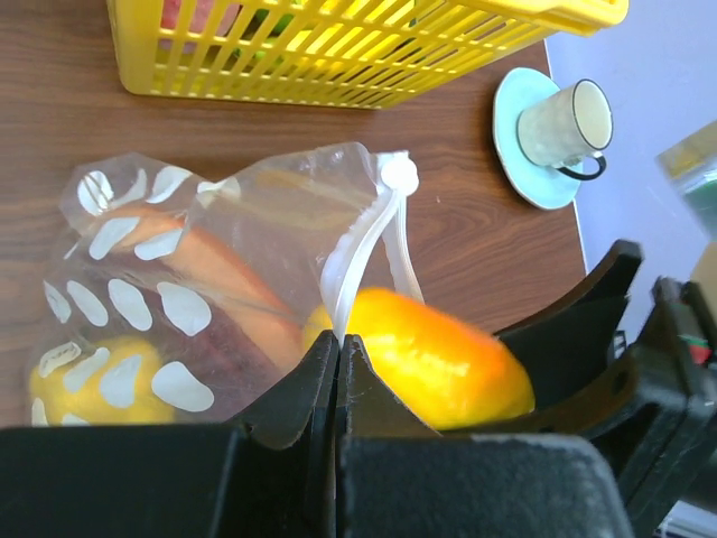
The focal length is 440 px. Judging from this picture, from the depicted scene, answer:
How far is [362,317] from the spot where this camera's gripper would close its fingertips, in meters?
0.02

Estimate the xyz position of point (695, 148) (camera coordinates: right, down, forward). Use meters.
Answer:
(0.107, -0.040, 0.140)

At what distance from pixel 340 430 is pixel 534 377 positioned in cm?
17.8

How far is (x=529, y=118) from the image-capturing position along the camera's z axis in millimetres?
577

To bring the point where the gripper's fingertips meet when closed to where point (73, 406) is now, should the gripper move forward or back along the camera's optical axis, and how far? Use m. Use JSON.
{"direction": "forward", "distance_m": 0.105}

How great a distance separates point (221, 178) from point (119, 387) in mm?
193

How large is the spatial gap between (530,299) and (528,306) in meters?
0.01

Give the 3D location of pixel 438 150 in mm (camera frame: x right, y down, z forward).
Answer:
(87, -145, 520)

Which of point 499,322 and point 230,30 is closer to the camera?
point 230,30

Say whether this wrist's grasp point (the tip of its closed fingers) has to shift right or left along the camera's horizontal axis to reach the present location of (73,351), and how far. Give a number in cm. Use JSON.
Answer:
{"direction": "left", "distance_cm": 18.1}

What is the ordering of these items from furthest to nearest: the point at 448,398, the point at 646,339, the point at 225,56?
the point at 225,56 > the point at 448,398 > the point at 646,339

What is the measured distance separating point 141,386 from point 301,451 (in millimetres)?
228

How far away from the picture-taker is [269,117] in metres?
0.41

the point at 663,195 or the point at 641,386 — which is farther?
the point at 663,195

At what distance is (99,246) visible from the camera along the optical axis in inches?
11.87

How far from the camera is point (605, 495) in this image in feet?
0.11

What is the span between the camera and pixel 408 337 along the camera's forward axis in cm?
17.5

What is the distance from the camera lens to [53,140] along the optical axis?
31.2cm

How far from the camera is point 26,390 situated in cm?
29.0

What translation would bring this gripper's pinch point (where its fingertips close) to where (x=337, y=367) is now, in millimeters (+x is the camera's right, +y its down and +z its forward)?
(1, 1, -28)

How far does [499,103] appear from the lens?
22.12 inches

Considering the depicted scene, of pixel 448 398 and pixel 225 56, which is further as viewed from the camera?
pixel 225 56

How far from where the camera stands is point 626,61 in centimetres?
62.8

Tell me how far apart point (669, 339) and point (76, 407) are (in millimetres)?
295

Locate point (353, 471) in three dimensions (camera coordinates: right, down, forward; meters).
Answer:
(-0.001, 0.016, 0.035)

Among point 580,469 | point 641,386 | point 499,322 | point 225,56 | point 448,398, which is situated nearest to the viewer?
point 580,469

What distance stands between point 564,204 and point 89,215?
57.0cm
